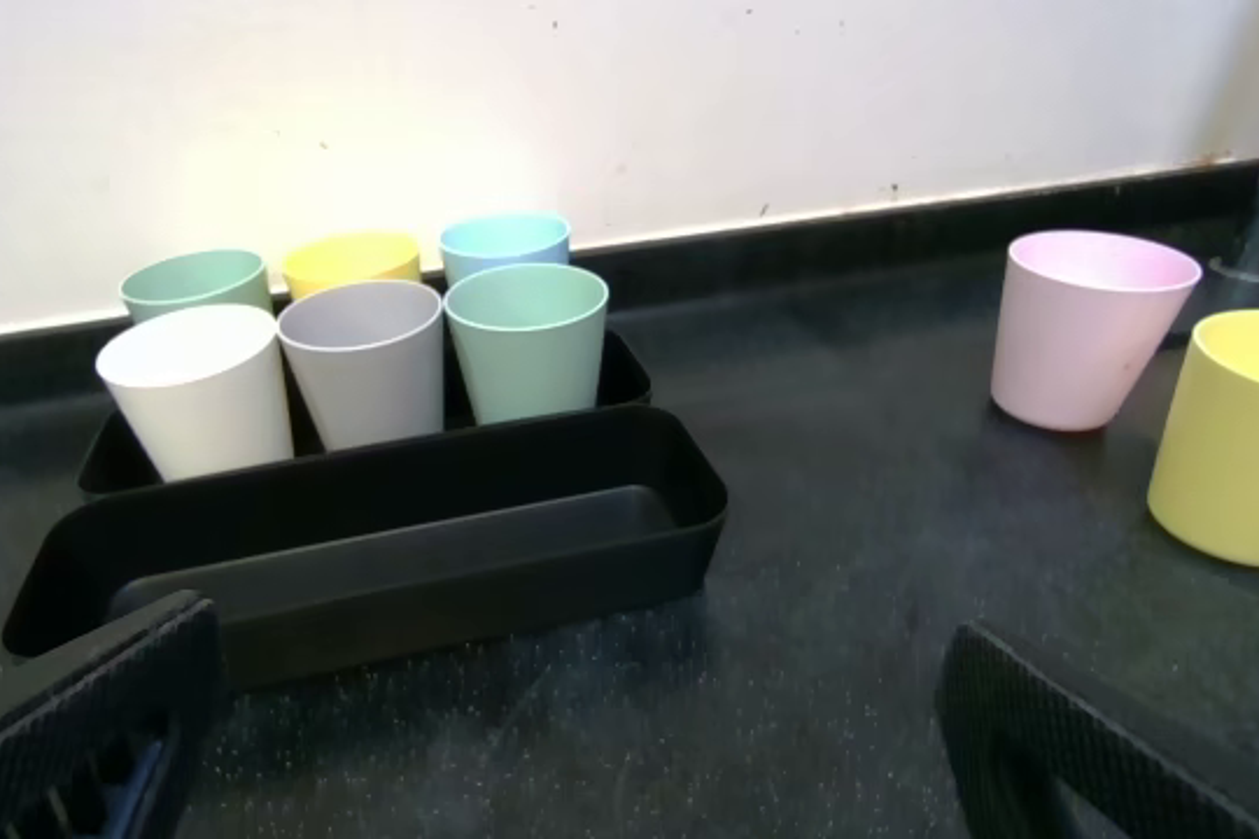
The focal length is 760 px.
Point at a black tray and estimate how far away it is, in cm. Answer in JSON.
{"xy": [395, 548], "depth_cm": 35.0}
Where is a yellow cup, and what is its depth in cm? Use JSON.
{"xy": [1227, 474], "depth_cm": 30.0}
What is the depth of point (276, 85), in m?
0.451
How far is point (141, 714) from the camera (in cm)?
8.0
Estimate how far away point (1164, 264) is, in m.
0.385
